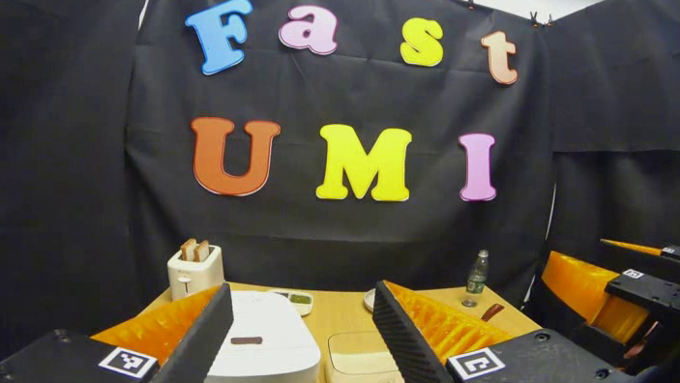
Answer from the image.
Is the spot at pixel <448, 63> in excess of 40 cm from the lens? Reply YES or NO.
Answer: YES.
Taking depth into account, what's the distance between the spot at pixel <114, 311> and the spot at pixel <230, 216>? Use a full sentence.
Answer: The real-world distance between the spot at pixel <114, 311> and the spot at pixel <230, 216> is approximately 59.7 cm.
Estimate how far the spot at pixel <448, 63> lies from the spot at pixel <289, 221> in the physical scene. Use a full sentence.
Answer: The direct distance between the spot at pixel <289, 221> and the spot at pixel <448, 63> works out to 87.0 cm.
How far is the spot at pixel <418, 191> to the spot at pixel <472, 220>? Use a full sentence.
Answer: Going straight from the spot at pixel <418, 191> to the spot at pixel <472, 220> covers 25.1 cm.
